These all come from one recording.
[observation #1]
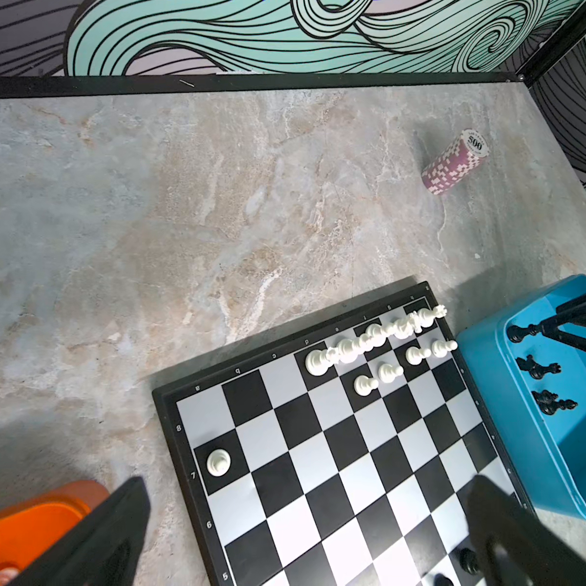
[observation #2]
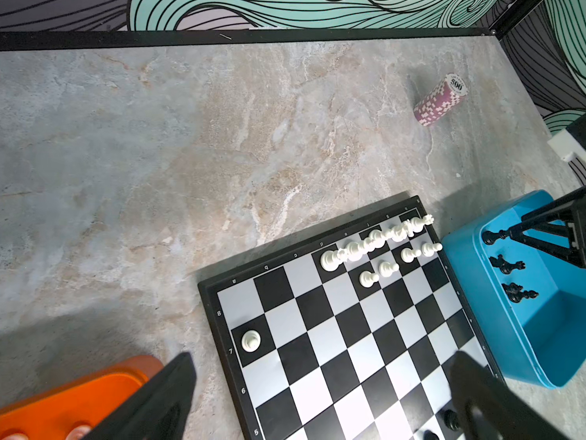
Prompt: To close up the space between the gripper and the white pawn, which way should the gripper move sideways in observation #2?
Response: Right.

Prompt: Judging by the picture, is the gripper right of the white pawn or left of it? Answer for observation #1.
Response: Left.

